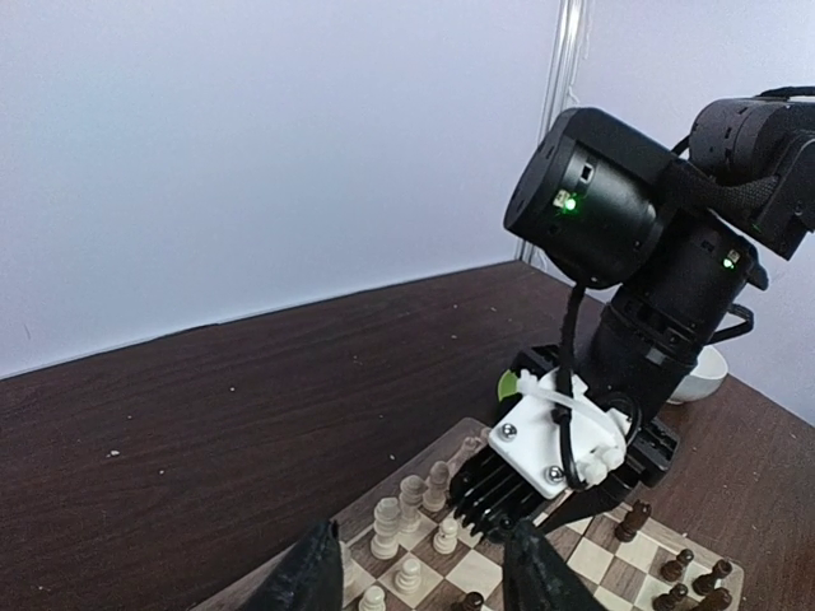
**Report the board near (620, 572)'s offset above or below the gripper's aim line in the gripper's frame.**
down 0.176 metres

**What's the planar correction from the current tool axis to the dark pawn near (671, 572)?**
right 0.177 metres, then down 0.174 metres

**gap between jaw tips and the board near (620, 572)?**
about 0.240 metres

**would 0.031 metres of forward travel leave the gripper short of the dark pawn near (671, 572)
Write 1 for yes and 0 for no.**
1

